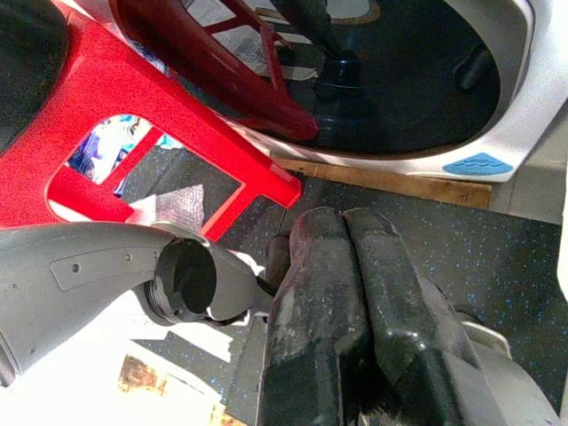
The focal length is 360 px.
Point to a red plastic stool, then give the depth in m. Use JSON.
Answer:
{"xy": [116, 98], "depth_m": 0.425}

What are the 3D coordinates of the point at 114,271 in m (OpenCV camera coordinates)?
(-0.135, 0.050, 0.279)

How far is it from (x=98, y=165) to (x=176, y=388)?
0.653 metres

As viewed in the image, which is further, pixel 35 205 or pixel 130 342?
pixel 130 342

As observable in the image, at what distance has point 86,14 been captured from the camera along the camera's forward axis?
0.443 metres

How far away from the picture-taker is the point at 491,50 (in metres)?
0.307

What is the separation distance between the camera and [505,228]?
58.4 cm

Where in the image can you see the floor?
(399, 223)

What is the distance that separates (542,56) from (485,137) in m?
0.168

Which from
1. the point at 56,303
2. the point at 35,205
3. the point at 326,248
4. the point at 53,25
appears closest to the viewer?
the point at 326,248

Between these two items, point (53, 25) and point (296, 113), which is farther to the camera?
point (296, 113)

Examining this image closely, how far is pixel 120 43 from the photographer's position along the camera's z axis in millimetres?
412

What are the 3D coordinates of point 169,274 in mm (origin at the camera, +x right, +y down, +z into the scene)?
(-104, 61, 319)

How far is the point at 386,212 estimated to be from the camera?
66.8cm

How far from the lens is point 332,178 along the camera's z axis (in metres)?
0.788

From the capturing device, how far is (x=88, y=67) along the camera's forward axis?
0.394 m

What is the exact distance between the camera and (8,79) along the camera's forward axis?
335 mm

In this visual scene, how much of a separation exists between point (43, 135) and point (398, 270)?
45.7cm
